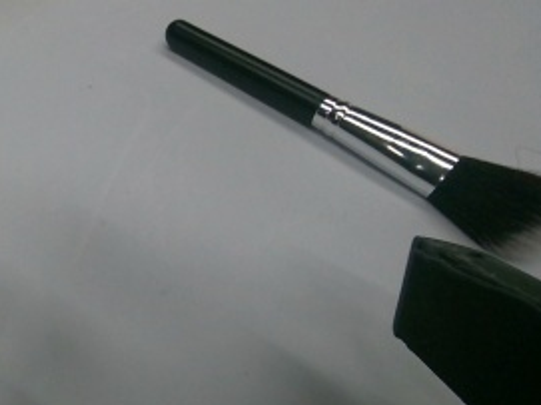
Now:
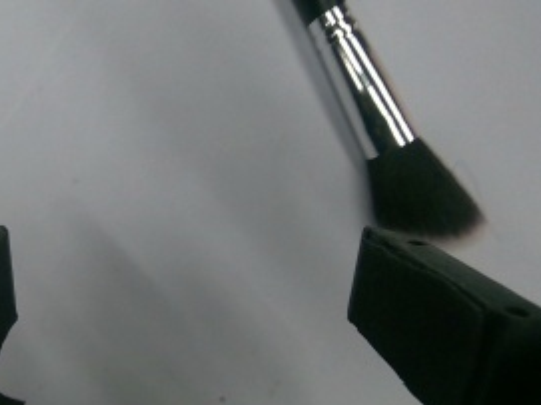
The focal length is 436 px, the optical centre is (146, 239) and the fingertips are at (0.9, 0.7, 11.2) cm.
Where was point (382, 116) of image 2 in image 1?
[417, 154]
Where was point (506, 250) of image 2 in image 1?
out of view
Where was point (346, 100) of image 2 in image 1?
[376, 159]
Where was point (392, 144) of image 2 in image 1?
[441, 172]
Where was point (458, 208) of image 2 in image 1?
out of view
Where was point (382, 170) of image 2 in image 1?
[446, 198]
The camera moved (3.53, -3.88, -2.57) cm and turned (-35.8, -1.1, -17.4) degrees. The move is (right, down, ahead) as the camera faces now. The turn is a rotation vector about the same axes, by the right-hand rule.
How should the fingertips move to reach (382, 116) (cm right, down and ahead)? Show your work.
Match in image 1: (417, 154)
Lens distortion: small
With the camera's turn undone = (417, 154) rotated by (35.8, 1.1, 17.4) degrees = (588, -80)
Disparity in x = 588 − 382 = 206 px
Pixels from centre = 588 − 146 = 442 px
Depth = (focal length × move right − pixels from centre × move ahead) ÷ disparity = (436 × 3.53 − 442 × (-2.57)) ÷ 206 = (1539.08 − (-1135.94)) ÷ 206 = 2675.02 ÷ 206 = 13.0 cm
Right of the camera = (x − centre x) × depth ÷ focal length = (382 − 146) × 13.0 ÷ 436 = 7.0 cm
Down from the camera = (y − centre y) × depth ÷ focal length = (116 − 239) × 13.0 ÷ 436 = -3.7 cm
Offset = (right, down, depth) − fingertips = (7.0, -3.7, 13.0) − (0.9, 0.7, 11.2) = (6.1, -4.4, 1.8) cm
Between the fingers? no
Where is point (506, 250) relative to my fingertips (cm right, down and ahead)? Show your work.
Match in image 1: out of view, so can't triangulate
Depth ≈ 14.9 cm
Right of the camera = (x − centre x) × depth ÷ focal length = (506 − 146) × 14.9 ÷ 436 = 12.3 cm
Down from the camera = (y − centre y) × depth ÷ focal length = (250 − 239) × 14.9 ÷ 436 = 0.4 cm
Offset = (right, down, depth) − fingertips = (12.3, 0.4, 14.9) − (0.9, 0.7, 11.2) = (11.4, -0.3, 3.7) cm
Between the fingers? no
